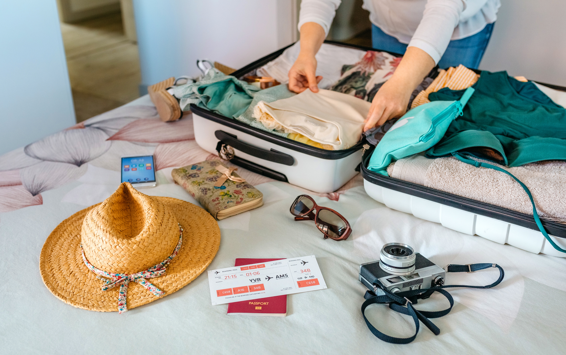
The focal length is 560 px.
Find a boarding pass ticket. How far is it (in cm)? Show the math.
Location: (265, 280)
Edges: (210, 288), (320, 273)
Apparent size = √((320 - 210)² + (288 - 273)²) = 111 px
Real size ≈ 18.5 cm
Distance = focal length × real size / apparent size = 560 × 18.5 / 111 = 93.3 cm
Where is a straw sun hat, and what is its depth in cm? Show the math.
Location: (127, 250)
Edges: (42, 272), (217, 228)
Apparent size = √((217 - 42)² + (272 - 228)²) = 180 px
Real size ≈ 29.8 cm
Distance = focal length × real size / apparent size = 560 × 29.8 / 180 = 92.7 cm
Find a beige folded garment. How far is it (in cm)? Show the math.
Location: (317, 117)
Edges: (254, 110), (363, 121)
Apparent size = √((363 - 254)² + (121 - 110)²) = 110 px
Real size ≈ 22.9 cm
Distance = focal length × real size / apparent size = 560 × 22.9 / 110 = 116.6 cm
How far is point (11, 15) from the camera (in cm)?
163.8
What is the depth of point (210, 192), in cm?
110.6
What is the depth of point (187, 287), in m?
0.919
